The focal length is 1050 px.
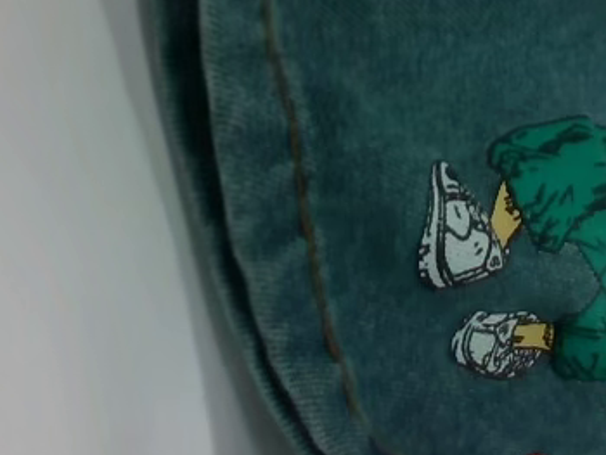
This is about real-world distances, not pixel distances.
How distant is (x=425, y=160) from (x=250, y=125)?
0.130 ft

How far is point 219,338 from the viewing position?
16.2 cm

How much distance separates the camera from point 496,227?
0.638ft

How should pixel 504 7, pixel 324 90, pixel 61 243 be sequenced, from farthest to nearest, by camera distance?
pixel 504 7 > pixel 324 90 > pixel 61 243

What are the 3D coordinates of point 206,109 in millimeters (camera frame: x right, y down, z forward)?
(-15, -18, 163)

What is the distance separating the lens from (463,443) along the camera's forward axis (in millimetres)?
190

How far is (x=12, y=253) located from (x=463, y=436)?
8.9cm

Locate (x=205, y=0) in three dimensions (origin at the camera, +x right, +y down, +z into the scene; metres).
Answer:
(-0.014, -0.033, 0.154)

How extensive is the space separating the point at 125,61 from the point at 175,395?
0.049 meters

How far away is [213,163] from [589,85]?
105 millimetres

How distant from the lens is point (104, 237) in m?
0.151

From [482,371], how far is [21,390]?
0.087 metres

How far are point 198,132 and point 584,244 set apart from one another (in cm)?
8.7

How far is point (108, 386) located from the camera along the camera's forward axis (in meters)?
0.149

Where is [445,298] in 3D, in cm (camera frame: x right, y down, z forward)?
(2.5, 1.3, 18.7)

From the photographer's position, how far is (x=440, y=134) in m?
0.191

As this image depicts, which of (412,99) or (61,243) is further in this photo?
(412,99)

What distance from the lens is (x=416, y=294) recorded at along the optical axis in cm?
18.3

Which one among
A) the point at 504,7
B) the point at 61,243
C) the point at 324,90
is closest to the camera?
the point at 61,243

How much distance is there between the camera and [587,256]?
20.7cm

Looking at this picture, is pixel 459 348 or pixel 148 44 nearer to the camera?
pixel 148 44

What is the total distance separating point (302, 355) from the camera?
6.58 inches
